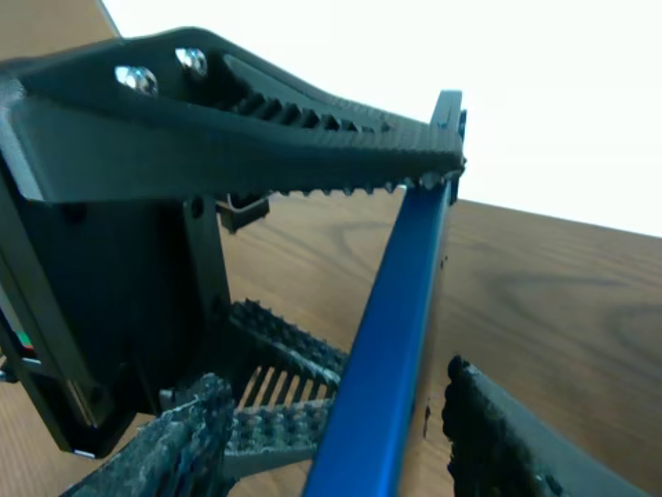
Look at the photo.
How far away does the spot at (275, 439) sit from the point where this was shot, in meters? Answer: 0.13 metres
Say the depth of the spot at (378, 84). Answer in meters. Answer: 0.48 metres
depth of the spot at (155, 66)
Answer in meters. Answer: 0.09 metres
